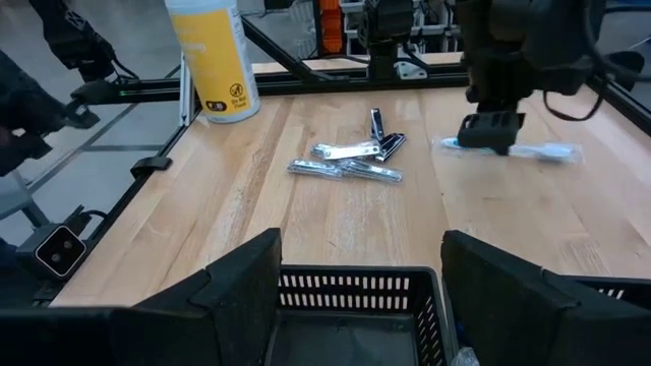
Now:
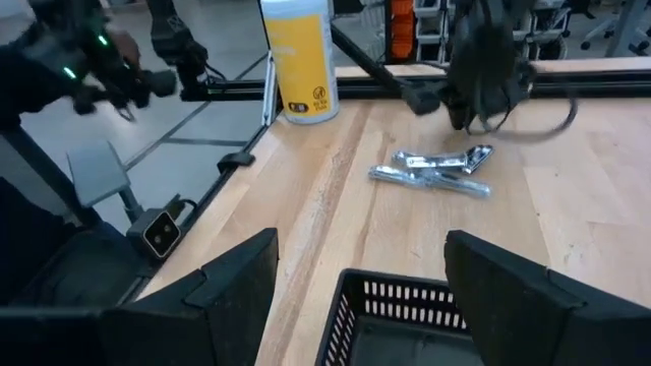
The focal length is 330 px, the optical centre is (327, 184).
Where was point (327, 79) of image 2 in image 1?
[243, 76]
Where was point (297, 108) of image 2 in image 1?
[215, 106]
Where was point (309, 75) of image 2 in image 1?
[224, 72]
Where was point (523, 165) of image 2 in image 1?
[430, 150]
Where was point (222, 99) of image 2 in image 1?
[136, 100]
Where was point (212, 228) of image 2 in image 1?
[124, 238]
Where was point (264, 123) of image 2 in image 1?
[183, 124]
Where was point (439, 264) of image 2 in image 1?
[355, 251]
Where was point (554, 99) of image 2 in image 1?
[459, 87]
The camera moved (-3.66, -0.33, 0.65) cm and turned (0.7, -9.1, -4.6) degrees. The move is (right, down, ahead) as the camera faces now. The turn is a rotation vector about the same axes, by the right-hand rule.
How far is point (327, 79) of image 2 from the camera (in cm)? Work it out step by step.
In image 1: (243, 76)
Lens distortion: small
Without the rotation = (243, 76) rotated by (-0.7, 9.1, 4.6) degrees = (306, 79)
Shift in x = 306 - 327 = -21 px
Pixels from centre = 306 - 327 = -21 px
Depth = (focal length * move right - pixels from centre * move ahead) / shift = (330 * (-3.66) - (-21) * 0.65) / (-21) = (-1207.8 - (-13.65)) / (-21) = -1194.15 / (-21) = 56.9 cm
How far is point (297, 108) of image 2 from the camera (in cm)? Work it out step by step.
In image 1: (215, 106)
Lens distortion: small
Without the rotation = (215, 106) rotated by (-0.7, 9.1, 4.6) degrees = (277, 107)
Shift in x = 277 - 297 = -20 px
Pixels from centre = 277 - 327 = -50 px
Depth = (focal length * move right - pixels from centre * move ahead) / shift = (330 * (-3.66) - (-50) * 0.65) / (-20) = (-1207.8 - (-32.5)) / (-20) = -1175.3 / (-20) = 58.8 cm
